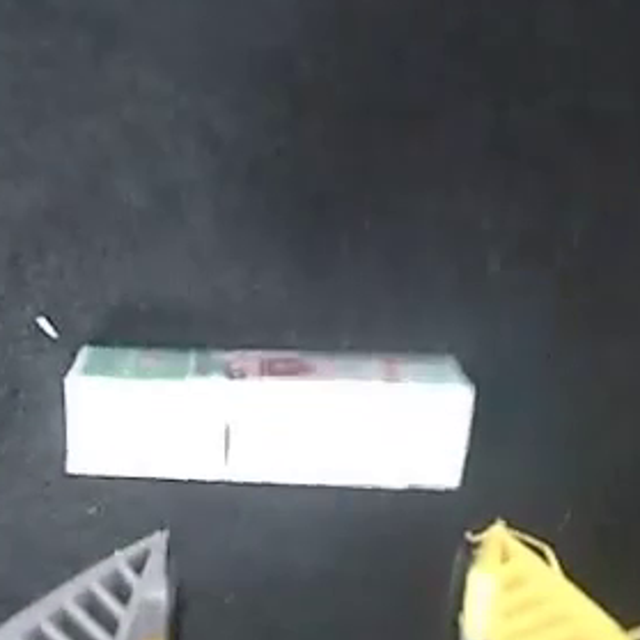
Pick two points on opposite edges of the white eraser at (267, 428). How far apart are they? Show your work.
True size ≈ 3.0 cm
Edges: (266, 483), (270, 350)
Size in the image = √((270 − 266)² + (483 − 350)²) = 133 px
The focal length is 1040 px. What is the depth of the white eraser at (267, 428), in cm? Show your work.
Depth = focal length × true size / size in the image = 1040 × 3.0 / 133 = 23.5 cm
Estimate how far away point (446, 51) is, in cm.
21.0
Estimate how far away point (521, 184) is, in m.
0.22
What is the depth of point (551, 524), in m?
0.25
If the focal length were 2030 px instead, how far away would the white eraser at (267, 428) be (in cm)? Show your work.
Depth = focal length × true size / size in the image = 2030 × 3.0 / 133 = 45.8 cm
